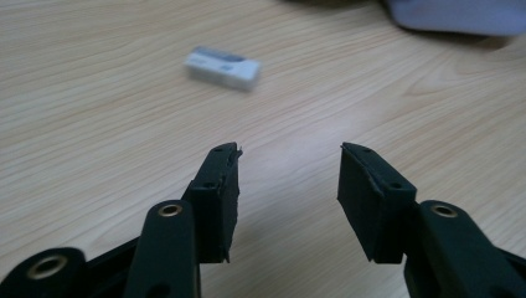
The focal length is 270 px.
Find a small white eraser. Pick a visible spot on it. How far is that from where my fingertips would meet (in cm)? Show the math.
Where the fingertips would meet: at (286, 167), depth: about 11.4 cm
Small white eraser: at (216, 66), depth: about 16.1 cm
Forward = object depth - fingertip depth = 16.1 - 11.4 = 4.7 cm
Right of the fingertips: about -3.8 cm
Down from the fingertips: about -5.7 cm
Distance = sqrt(forward^2 + right^2 + down^2) = sqrt(4.7^2 + (-3.8)^2 + (-5.7)^2) = 8.3 cm
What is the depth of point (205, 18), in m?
0.208
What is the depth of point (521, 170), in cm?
14.4
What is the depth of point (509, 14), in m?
0.192
